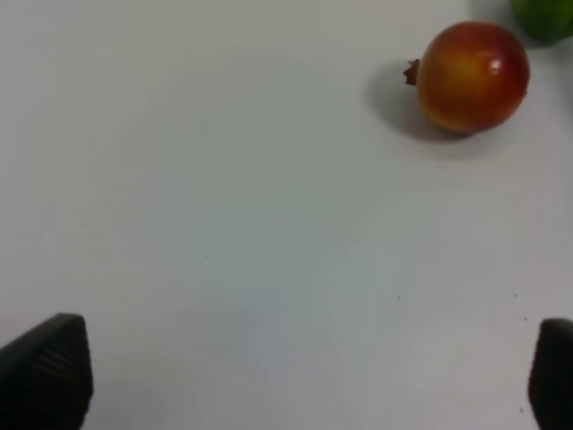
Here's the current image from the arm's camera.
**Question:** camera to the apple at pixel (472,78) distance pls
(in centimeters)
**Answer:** Close to 38.9 centimeters.

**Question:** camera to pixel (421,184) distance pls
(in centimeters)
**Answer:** Close to 42.4 centimeters.

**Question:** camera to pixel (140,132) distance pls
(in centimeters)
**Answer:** Close to 45.4 centimeters.

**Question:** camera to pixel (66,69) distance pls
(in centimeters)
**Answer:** Close to 48.9 centimeters.

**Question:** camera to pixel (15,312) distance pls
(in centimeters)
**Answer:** Close to 38.2 centimeters.

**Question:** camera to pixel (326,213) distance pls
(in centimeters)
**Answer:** Close to 41.3 centimeters.

